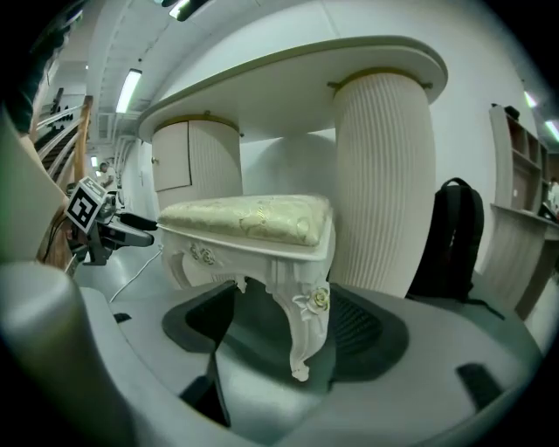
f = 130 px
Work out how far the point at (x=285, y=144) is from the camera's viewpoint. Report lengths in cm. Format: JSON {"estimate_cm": 70.1}
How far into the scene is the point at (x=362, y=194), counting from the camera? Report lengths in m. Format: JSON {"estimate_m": 0.272}
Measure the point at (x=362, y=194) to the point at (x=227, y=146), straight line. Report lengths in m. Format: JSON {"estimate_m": 0.496}
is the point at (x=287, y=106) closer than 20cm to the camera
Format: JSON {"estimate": false}
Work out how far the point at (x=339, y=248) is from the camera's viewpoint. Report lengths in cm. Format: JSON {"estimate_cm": 36.6}
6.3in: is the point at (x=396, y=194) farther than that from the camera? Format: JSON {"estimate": true}
